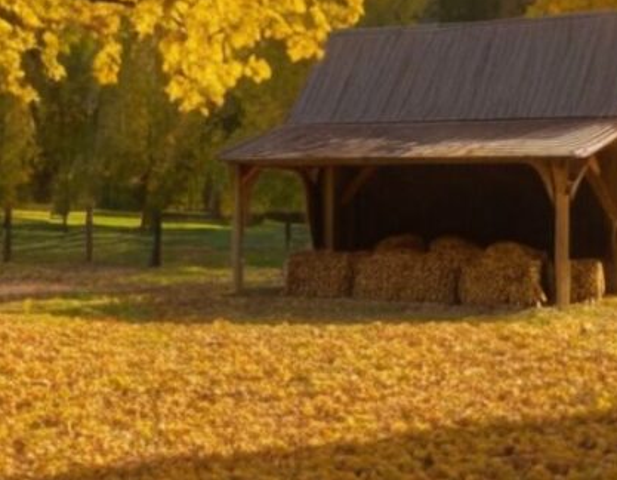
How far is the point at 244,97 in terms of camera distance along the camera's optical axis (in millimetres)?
30463

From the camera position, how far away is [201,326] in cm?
1477

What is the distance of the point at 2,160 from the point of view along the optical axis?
2957 centimetres

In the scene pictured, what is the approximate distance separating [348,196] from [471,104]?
8.28 ft

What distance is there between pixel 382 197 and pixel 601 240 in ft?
11.8

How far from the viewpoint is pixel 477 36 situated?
21910mm

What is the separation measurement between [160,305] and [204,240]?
1631 cm

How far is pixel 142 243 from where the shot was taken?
31.4 metres

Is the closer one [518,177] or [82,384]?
[82,384]

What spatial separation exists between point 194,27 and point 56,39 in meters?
2.33

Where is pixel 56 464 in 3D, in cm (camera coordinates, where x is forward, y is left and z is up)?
(699, 140, -124)

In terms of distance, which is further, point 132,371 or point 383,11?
point 383,11

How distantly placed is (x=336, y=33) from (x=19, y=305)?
8784 mm

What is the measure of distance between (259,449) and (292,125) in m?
14.5

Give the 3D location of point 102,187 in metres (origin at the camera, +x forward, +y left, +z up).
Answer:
(35.04, 5.80, 1.47)

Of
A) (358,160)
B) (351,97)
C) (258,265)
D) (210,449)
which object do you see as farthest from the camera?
(258,265)

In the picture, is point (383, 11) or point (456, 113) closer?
point (456, 113)

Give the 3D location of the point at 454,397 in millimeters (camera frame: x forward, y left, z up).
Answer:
(9672, -1079, -1165)

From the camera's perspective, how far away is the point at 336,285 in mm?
19998

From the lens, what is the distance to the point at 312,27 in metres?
8.65

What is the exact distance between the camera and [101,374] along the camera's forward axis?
10.3 meters

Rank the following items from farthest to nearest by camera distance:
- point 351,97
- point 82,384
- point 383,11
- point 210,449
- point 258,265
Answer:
point 383,11, point 258,265, point 351,97, point 82,384, point 210,449

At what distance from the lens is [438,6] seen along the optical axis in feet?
137
